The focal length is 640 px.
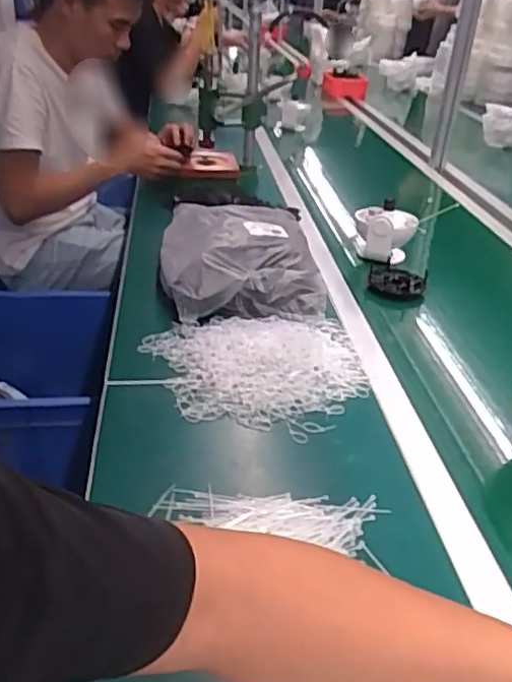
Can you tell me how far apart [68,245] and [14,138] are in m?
0.29

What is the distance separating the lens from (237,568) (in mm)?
384

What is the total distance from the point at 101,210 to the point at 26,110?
479 millimetres

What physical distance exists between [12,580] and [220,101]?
1405mm

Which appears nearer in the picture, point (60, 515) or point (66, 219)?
point (60, 515)

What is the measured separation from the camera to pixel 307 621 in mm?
380

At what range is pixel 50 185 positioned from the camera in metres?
1.36

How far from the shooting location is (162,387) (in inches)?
32.53

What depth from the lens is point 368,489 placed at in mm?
675

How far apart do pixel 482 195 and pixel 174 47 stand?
124.9 cm

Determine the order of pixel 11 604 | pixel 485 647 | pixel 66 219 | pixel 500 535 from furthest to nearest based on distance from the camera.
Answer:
pixel 66 219 → pixel 500 535 → pixel 485 647 → pixel 11 604

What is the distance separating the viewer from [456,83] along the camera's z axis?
2016mm

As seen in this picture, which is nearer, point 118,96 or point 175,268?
point 175,268

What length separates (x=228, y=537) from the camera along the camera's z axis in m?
0.41

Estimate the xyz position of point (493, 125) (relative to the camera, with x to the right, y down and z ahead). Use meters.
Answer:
(0.847, -0.769, 2.277)

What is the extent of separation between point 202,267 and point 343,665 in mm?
687

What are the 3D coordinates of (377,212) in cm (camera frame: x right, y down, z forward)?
(23.5, -24.8, 123.6)

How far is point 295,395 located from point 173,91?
6.826 ft

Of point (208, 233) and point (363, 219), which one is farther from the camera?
point (363, 219)

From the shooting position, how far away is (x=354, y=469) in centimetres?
71.0

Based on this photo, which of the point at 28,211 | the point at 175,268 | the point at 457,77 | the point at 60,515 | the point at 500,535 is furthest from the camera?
the point at 457,77

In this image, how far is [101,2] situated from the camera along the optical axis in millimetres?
1259

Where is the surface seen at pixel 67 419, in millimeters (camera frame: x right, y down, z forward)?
(-318, 132, 1076)
